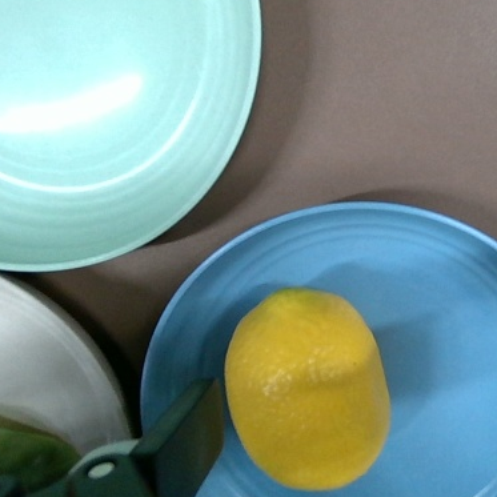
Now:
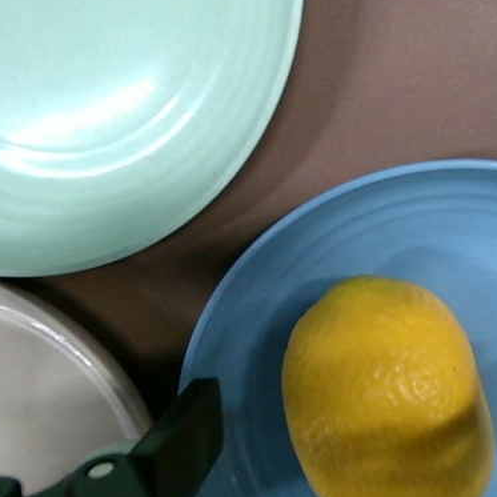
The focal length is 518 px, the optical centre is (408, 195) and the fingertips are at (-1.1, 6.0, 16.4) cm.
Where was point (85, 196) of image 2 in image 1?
[74, 205]
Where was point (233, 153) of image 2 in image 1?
[202, 179]
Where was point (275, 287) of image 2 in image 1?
[227, 288]
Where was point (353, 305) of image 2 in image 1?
[282, 311]
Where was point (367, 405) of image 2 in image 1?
[286, 386]
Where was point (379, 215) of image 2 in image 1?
[313, 237]
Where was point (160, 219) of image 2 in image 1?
[137, 230]
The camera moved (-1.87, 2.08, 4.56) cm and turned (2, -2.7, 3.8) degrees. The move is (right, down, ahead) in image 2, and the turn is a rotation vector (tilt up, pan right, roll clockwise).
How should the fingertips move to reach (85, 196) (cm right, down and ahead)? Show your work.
Match in image 1: (74, 205)
Lens distortion: small
Corrected for the turn = (74, 205) rotated by (-2, 2.7, -3.8) degrees = (109, 243)
Shift in y = 243 - 196 = 47 px
Pixels from centre = 243 - 195 = 48 px
Depth = (focal length × move down - pixels from centre × move ahead) / shift = (518 × 2.08 - 48 × 4.56) / 47 = (1077.44 - 218.88) / 47 = 858.56 / 47 = 18.3 cm
Right of the camera = (x - centre x) × depth / focal length = (85 - 408) × 18.3 / 518 = -11.4 cm
Down from the camera = (y - centre y) × depth / focal length = (196 - 195) × 18.3 / 518 = 0.0 cm
From the fingertips = (right, down, depth) - fingertips = (-11.4, 0.0, 18.3) - (-1.1, 6.0, 16.4) = (-10.3, -6.0, 1.9) cm
Between the fingers? no
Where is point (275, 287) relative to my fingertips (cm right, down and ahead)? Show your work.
Match in image 1: (227, 288)
Lens distortion: small
Corrected for the turn = (227, 288) rotated by (-2, 2.7, -3.8) degrees = (260, 316)
Shift in y = 316 - 287 = 29 px
Pixels from centre = 316 - 195 = 121 px
Depth = (focal length × move down - pixels from centre × move ahead) / shift = (518 × 2.08 - 121 × 4.56) / 29 = (1077.44 - 551.76) / 29 = 525.68 / 29 = 18.1 cm
Right of the camera = (x - centre x) × depth / focal length = (275 - 408) × 18.1 / 518 = -4.6 cm
Down from the camera = (y - centre y) × depth / focal length = (287 - 195) × 18.1 / 518 = 3.2 cm
From the fingertips = (right, down, depth) - fingertips = (-4.6, 3.2, 18.1) - (-1.1, 6.0, 16.4) = (-3.5, -2.8, 1.7) cm
Between the fingers? no
